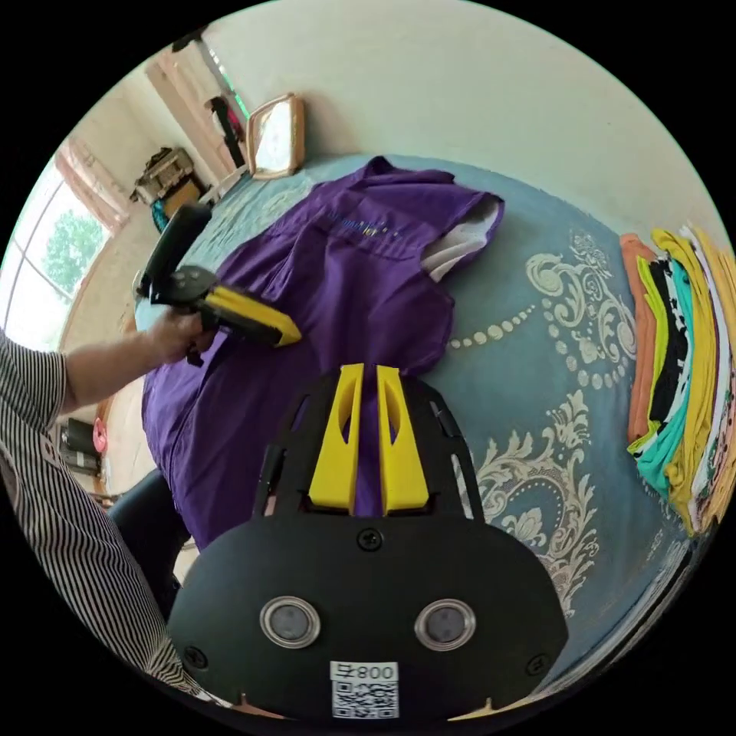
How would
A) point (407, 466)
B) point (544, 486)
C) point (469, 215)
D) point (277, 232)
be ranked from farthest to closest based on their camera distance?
1. point (277, 232)
2. point (469, 215)
3. point (544, 486)
4. point (407, 466)

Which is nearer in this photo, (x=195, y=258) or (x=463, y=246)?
(x=463, y=246)

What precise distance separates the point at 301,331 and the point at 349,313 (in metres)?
0.064

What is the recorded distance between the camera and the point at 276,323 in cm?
22.2

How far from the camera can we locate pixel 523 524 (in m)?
0.137

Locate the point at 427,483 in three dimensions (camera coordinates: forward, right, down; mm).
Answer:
(64, 20, 36)

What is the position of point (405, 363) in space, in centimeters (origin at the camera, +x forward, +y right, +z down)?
(20.6, 3.8, -1.0)

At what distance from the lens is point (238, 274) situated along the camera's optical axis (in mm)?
322

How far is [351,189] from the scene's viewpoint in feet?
0.918

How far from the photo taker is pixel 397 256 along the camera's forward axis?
25.0 centimetres

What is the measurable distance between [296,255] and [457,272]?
22.2cm

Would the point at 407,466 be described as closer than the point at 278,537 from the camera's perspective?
No

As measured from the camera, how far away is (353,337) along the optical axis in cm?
22.6

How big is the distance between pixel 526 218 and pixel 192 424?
0.605 metres

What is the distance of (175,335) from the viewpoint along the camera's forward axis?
17.2 cm

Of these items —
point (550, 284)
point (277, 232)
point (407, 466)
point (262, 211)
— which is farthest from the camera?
point (262, 211)

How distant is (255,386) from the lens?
238 mm

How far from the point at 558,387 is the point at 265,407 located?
325mm

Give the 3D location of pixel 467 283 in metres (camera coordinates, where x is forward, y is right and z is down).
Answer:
(0.235, 0.125, -0.111)

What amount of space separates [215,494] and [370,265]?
343 millimetres

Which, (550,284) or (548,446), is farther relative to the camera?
(550,284)

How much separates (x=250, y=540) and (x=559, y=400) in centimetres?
26.1

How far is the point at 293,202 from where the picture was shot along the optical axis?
0.422 m
